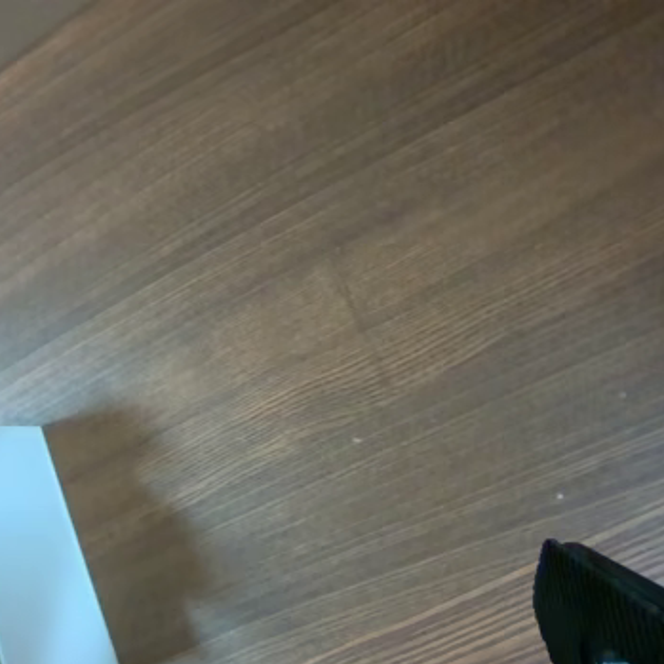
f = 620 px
The box at (29, 567) — how much sideways and how much up or down to line up? I need it in centimetres. No need to be exact.

left by 14 cm and down by 21 cm

Going 10 cm along the direction the fingers point: short of the box at (29, 567) still?

yes

